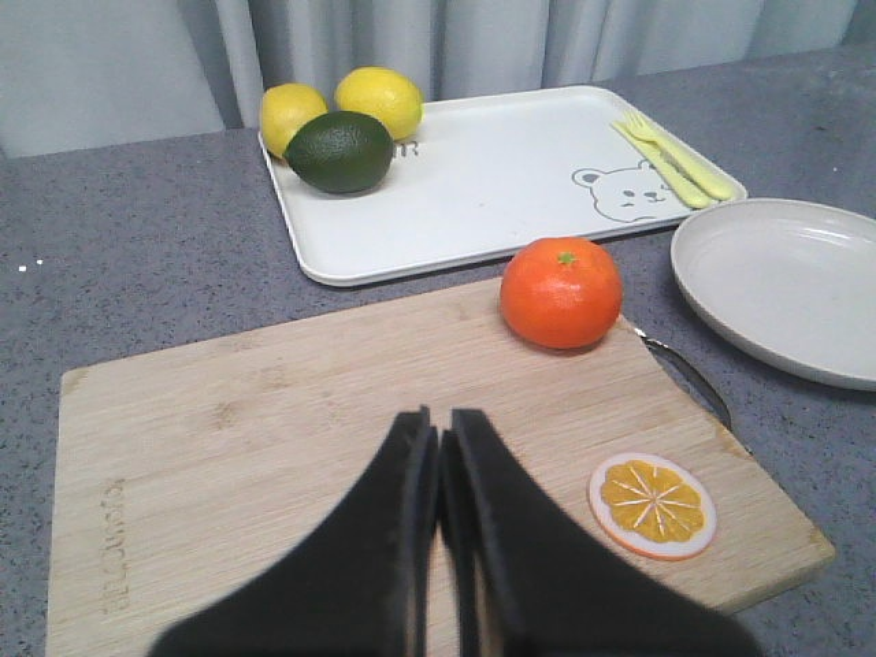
In 3D, how far are the fingertips from the cutting board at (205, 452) in cm? Digits only.
25.2
If I wanted my jaws lined up with the plate at (776, 273), how far would I slide sideways in cm?
24.9 right
What is the projected distance from the fingertips to the orange at (561, 294) along the approach direction in cm? Digits only.
25.3
How much lateral travel brings the tool tip in line with the orange at (561, 294) in cm?
7.2 right
